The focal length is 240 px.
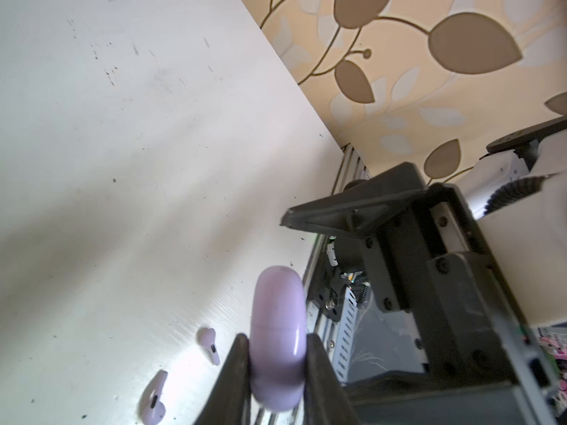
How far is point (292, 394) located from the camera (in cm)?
7.6

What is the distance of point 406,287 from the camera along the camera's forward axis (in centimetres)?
15.3

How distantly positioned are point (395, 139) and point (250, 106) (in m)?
0.374

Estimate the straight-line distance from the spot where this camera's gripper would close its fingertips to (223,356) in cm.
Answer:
17.5

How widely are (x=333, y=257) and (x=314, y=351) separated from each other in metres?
0.309

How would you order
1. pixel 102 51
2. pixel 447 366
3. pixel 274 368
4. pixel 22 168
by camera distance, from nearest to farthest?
pixel 274 368 → pixel 447 366 → pixel 22 168 → pixel 102 51

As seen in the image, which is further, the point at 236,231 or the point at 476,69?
the point at 476,69

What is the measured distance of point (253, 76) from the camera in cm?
40.5

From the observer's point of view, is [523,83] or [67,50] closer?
[67,50]

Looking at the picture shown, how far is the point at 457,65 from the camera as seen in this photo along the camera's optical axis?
0.450 metres

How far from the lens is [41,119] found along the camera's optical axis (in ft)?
0.619

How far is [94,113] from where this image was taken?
217 millimetres

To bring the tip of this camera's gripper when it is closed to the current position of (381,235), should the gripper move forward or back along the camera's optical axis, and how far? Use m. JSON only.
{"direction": "forward", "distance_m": 0.075}

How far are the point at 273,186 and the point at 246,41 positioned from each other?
0.261m

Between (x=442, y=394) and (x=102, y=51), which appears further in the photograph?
(x=102, y=51)

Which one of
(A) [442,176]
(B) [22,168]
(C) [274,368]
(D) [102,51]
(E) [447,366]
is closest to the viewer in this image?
(C) [274,368]

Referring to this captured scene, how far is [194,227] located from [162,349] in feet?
0.354

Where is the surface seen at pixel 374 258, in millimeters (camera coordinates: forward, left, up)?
(168, -64, -30)

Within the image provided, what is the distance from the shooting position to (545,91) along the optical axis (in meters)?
0.430

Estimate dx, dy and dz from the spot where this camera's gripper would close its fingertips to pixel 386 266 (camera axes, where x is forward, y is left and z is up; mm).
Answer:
(65, -71, 17)

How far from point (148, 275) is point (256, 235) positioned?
0.134m

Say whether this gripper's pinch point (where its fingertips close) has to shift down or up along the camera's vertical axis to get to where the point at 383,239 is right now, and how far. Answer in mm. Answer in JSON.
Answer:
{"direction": "up", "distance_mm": 33}

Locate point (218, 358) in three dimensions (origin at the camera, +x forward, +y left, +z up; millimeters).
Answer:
(229, 64, -132)

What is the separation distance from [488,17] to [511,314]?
50.8 cm

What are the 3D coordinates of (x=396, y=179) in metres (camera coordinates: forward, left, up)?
(0.134, -0.063, 0.017)

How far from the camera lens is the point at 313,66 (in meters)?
0.538

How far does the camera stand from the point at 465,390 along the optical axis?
95 millimetres
